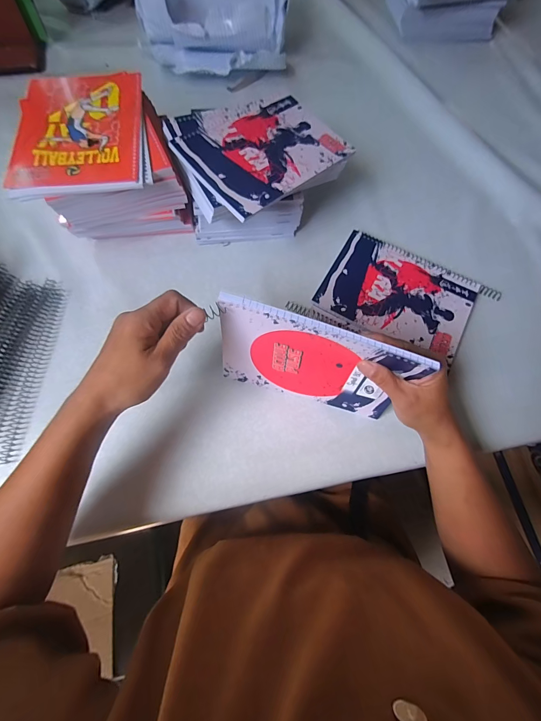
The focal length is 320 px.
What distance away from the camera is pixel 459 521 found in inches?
12.44

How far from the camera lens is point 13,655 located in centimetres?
19.7

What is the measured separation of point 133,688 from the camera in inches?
7.51

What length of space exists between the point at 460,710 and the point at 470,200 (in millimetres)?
606

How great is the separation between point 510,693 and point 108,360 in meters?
0.341

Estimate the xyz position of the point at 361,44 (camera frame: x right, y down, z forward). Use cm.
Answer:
(19.1, -66.3, 67.5)

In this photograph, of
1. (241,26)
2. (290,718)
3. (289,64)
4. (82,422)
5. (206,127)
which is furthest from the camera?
(289,64)

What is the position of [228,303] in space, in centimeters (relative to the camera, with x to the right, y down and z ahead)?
(-3.7, -5.1, 28.6)

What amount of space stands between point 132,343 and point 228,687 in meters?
0.228

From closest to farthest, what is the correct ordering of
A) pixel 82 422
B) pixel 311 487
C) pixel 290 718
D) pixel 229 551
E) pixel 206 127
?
pixel 290 718
pixel 82 422
pixel 229 551
pixel 311 487
pixel 206 127

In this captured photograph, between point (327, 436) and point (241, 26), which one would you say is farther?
point (241, 26)

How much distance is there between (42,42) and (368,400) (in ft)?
2.922

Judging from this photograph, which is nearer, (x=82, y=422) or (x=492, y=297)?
(x=82, y=422)

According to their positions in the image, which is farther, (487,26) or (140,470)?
(487,26)

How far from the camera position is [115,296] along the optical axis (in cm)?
44.3

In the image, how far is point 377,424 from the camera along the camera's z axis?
1.279ft

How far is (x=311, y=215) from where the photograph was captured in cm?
50.5

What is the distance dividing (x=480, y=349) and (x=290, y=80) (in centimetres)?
60.2

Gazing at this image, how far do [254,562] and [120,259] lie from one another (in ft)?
1.401

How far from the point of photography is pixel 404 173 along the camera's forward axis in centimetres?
54.0

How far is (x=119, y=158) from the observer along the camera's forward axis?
378 mm

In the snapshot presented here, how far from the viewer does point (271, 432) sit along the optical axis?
38.2 centimetres

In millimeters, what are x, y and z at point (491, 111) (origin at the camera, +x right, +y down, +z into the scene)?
(442, -498, 642)
